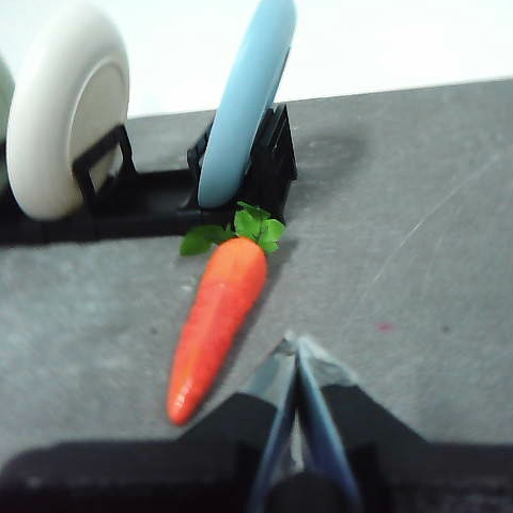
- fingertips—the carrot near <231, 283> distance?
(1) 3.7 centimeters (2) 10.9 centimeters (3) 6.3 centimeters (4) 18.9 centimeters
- (4)
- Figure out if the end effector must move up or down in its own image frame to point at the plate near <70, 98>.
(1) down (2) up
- (2)
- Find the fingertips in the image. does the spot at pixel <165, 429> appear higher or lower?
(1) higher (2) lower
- (2)
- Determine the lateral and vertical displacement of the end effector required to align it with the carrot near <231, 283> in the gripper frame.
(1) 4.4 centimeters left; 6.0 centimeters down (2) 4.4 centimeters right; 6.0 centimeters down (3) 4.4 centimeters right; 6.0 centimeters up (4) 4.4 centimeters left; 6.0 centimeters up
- (1)
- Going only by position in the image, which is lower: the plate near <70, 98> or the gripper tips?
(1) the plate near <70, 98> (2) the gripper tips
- (2)
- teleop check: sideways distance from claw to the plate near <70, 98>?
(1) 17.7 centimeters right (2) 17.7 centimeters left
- (2)
